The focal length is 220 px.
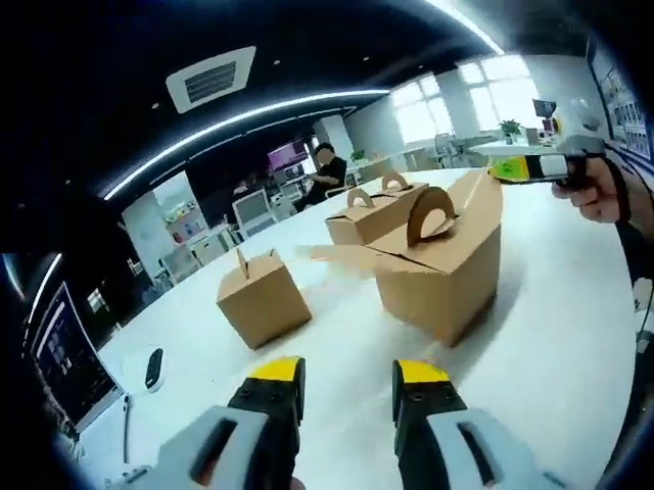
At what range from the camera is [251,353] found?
0.807 feet

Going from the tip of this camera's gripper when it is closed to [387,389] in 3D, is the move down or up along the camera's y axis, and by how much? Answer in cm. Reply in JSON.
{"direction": "down", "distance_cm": 5.5}

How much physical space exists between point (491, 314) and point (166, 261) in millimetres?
3378

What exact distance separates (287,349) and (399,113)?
5.80 m

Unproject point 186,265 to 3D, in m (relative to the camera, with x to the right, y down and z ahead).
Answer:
(-2.251, 0.058, 2.513)

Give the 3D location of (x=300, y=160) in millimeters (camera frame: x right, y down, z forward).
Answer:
(-636, -1527, 2967)

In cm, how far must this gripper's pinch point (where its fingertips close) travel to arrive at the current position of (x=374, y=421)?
7.7

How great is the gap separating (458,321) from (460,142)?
4.84m

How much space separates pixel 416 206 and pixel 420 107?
536.6cm

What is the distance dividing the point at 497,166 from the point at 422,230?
5.01 inches

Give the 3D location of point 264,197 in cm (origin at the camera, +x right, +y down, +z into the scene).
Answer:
(-96.6, -78.8, 243.9)

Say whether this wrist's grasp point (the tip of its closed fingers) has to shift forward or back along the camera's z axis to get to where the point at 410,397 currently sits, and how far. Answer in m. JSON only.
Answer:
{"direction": "back", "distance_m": 0.051}

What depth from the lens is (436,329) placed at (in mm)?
162

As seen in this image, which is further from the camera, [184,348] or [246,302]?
[184,348]

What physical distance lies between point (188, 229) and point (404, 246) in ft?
13.18

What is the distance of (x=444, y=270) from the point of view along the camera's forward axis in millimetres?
131

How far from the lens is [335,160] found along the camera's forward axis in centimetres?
244.3

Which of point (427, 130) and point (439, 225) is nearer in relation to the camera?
point (439, 225)

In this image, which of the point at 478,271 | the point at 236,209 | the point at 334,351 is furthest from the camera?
the point at 236,209

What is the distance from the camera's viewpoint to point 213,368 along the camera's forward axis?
0.778 ft

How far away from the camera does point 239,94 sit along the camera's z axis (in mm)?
2175

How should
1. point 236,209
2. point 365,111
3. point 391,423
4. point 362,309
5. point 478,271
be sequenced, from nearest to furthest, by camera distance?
point 391,423, point 478,271, point 362,309, point 236,209, point 365,111

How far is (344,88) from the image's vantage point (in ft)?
11.26

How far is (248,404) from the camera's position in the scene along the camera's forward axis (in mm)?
65

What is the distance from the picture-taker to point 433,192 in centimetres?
16.3

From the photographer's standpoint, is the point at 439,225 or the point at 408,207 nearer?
the point at 439,225

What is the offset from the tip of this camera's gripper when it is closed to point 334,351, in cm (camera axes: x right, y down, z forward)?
(-0.6, 4.3, 8.8)
